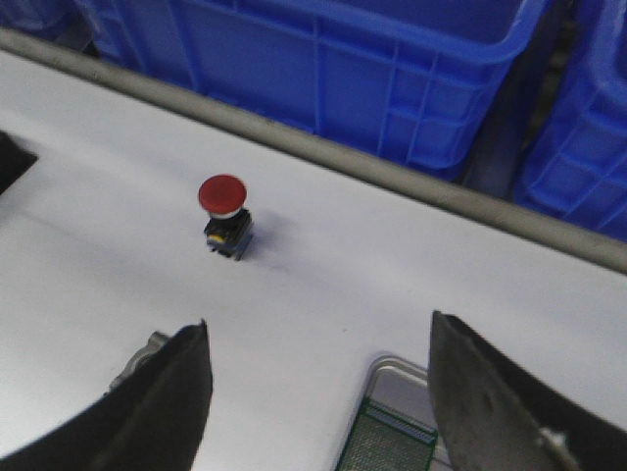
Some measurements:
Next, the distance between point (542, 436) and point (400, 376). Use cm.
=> 32.5
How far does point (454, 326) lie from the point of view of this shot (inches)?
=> 4.1
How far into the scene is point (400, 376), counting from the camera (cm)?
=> 37.7
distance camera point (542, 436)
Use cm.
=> 6.7
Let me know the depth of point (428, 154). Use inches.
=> 17.0
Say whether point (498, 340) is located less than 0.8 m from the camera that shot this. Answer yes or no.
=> yes
